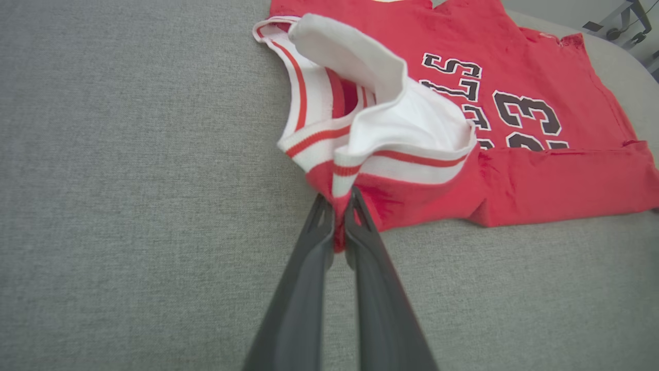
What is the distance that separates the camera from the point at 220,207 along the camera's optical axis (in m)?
0.15

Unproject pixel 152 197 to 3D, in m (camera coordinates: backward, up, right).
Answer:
(-0.144, -0.012, -0.103)

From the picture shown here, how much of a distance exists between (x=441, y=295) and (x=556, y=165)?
17.0 cm

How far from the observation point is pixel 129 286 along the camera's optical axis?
0.421 feet

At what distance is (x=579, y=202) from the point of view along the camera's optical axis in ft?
0.70

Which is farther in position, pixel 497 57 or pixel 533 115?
pixel 497 57

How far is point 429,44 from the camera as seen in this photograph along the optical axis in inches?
9.67

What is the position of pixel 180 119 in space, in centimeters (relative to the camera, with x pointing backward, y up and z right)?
(-16.4, 3.8, -9.8)

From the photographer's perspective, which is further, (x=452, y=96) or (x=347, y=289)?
(x=452, y=96)

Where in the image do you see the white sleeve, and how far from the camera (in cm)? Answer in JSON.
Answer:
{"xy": [407, 118], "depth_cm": 11.4}

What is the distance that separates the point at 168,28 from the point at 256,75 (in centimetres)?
8.0

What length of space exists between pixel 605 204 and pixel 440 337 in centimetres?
21.1

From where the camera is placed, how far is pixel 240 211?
0.15m

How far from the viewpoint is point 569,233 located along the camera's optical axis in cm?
20.6

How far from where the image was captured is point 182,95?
17.0 cm

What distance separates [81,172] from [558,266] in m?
0.34

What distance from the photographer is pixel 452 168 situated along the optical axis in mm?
120

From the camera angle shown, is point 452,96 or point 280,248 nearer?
point 280,248
